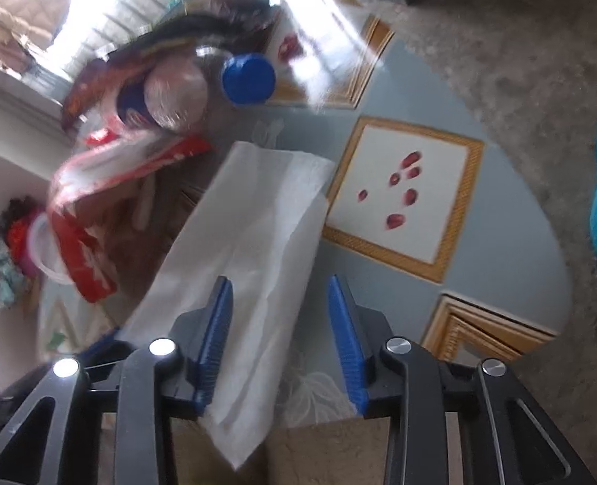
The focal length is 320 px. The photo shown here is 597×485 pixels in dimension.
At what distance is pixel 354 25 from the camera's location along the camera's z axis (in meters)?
0.187

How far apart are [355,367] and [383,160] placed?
100 millimetres

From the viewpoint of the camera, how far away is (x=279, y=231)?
159mm

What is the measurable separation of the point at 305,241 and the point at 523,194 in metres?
0.099

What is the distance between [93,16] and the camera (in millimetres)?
1502

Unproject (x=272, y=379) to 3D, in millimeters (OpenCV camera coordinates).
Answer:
(-11, 62, 137)

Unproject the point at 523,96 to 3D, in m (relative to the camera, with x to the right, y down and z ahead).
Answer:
(0.487, -0.293, 0.513)

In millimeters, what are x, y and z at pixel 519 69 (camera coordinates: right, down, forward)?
(511, -369, 522)

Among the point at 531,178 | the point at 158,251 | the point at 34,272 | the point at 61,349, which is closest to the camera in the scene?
the point at 158,251

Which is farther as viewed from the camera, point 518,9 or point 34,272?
point 34,272

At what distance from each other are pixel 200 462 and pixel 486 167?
212 mm

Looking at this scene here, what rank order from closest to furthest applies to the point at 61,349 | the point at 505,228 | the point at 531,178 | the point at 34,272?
the point at 505,228, the point at 61,349, the point at 531,178, the point at 34,272

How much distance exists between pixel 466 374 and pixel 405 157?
0.099 metres

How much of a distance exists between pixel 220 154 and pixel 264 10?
0.157 metres

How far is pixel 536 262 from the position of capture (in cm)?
9.7

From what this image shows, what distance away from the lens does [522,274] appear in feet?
0.325

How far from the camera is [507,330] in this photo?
0.097m

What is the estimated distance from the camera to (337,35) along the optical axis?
0.191m

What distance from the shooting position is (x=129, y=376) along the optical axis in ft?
0.211

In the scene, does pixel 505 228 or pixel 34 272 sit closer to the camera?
pixel 505 228

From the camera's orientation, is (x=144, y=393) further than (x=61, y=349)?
No

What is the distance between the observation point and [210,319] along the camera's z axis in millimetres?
93

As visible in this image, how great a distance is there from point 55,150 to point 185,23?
1.396 meters
